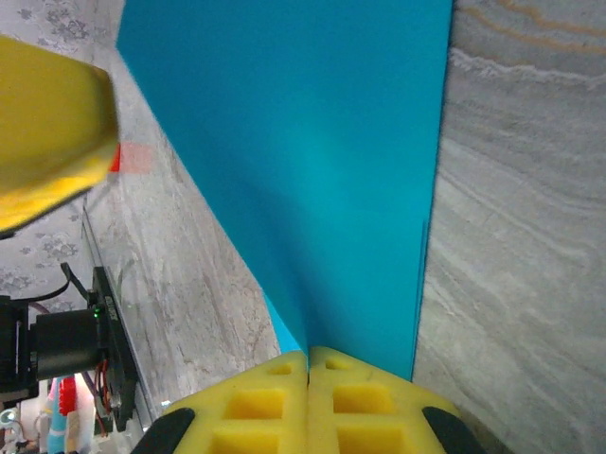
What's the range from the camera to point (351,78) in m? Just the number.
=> 0.095
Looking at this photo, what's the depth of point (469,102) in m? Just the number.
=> 0.073
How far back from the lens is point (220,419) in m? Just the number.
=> 0.062
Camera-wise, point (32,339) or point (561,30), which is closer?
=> point (561,30)
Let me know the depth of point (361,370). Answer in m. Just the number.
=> 0.077
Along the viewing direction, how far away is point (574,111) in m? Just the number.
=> 0.059
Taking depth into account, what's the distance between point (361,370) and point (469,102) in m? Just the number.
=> 0.059
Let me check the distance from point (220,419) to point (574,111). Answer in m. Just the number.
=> 0.077
